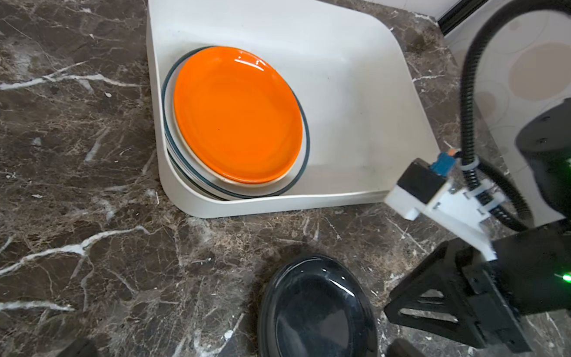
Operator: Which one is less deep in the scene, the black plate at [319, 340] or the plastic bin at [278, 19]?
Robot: the black plate
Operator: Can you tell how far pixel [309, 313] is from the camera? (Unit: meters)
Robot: 0.329 m
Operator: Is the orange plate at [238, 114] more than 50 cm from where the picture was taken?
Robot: no
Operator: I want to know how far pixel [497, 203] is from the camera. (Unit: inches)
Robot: 10.7 in
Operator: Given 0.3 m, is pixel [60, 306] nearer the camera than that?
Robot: yes
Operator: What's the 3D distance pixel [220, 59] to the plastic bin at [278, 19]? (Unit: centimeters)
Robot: 14.5 cm
